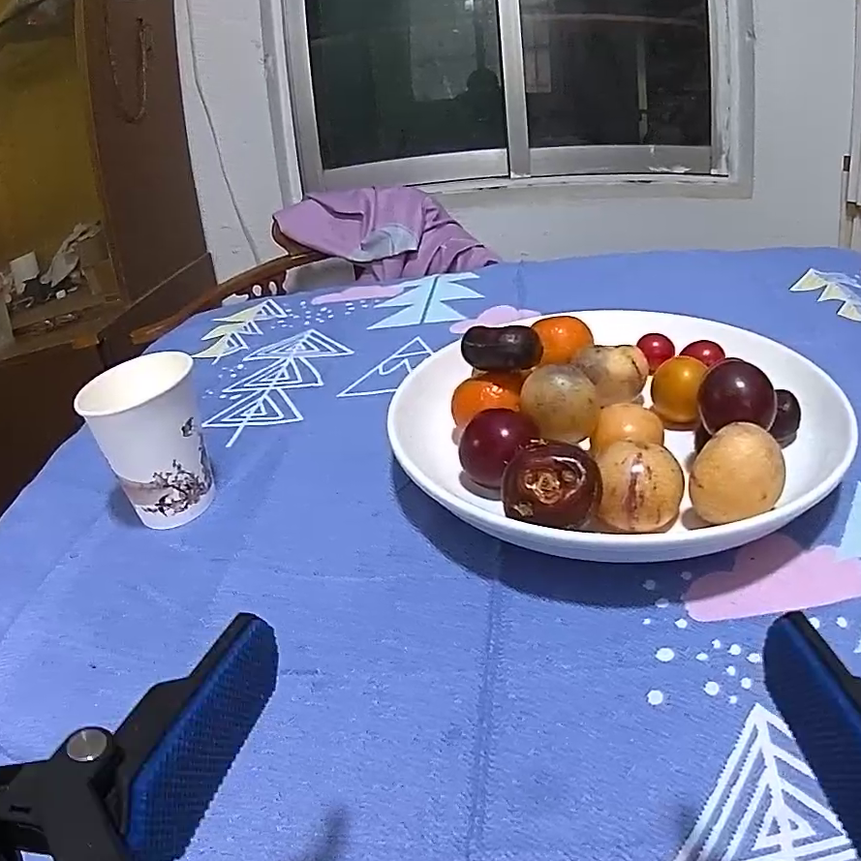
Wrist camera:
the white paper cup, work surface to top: 3.1 inches.
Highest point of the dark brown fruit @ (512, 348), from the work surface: 2.8 inches.
